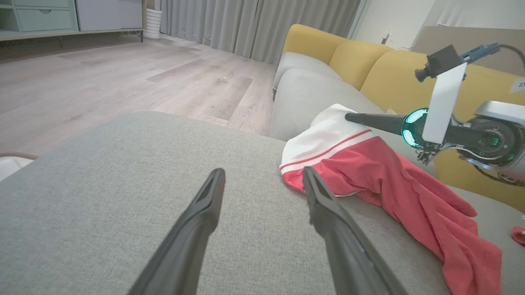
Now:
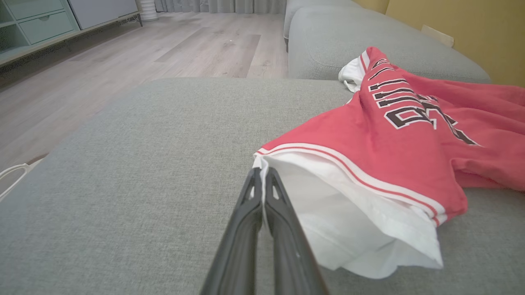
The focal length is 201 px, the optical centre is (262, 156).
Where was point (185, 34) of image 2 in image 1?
[182, 60]
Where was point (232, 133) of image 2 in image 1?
hidden
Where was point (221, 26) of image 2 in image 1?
[218, 62]
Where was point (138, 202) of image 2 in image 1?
[111, 245]
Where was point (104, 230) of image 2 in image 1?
[72, 270]
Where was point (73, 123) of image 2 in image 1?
[42, 122]
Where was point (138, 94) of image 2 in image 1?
[129, 126]
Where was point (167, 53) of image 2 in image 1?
[161, 74]
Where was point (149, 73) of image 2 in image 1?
[138, 90]
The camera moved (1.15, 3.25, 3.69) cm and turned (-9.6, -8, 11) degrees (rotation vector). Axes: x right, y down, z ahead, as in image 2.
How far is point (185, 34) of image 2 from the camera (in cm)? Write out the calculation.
Same point in image 1: (182, 60)
Lens distortion: small
Corrected for the turn = (182, 60) rotated by (9.6, 8, -11) degrees = (187, 37)
Shift in y = 37 - 34 = 3 px, too small to triangulate
Depth ≈ 208.0 cm
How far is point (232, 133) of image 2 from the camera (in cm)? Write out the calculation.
Same point in image 1: hidden, so can't triangulate
Depth ≈ 23.8 cm
